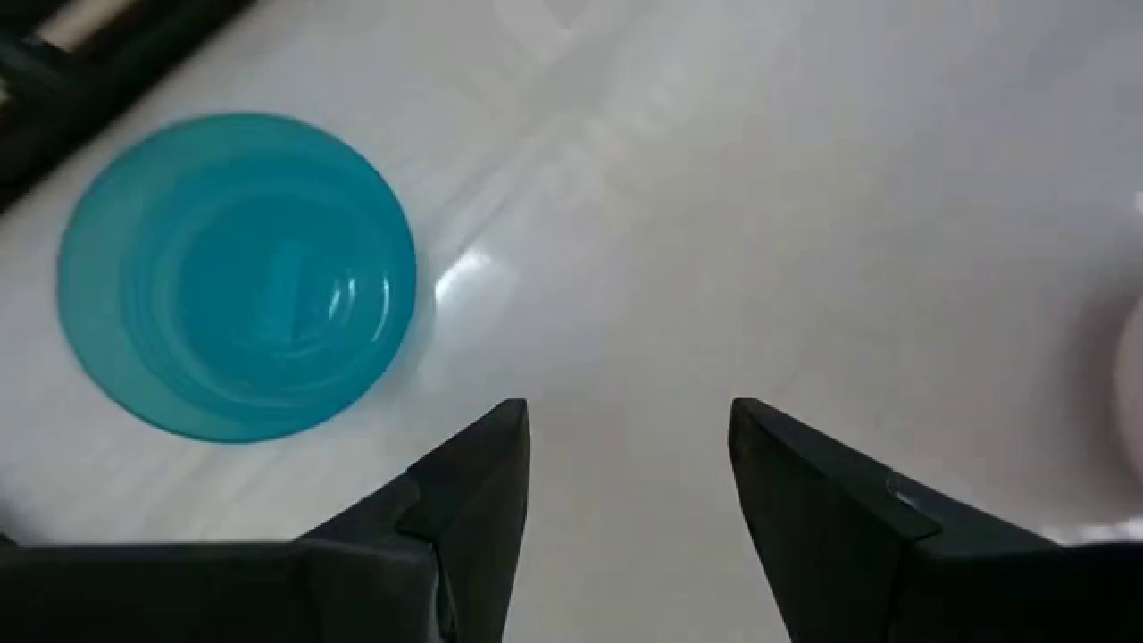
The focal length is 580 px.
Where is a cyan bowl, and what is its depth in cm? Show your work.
Location: (238, 275)
Opposite edges: (58, 277), (417, 277)
Span in pixels = 417 − 58 = 359 px
Physical span ≈ 13.4 cm
Depth = focal length × physical span ÷ span in pixels = 580 × 13.4 ÷ 359 = 21.6 cm
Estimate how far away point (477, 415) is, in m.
0.237
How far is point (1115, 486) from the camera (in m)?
0.276
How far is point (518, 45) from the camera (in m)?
0.267
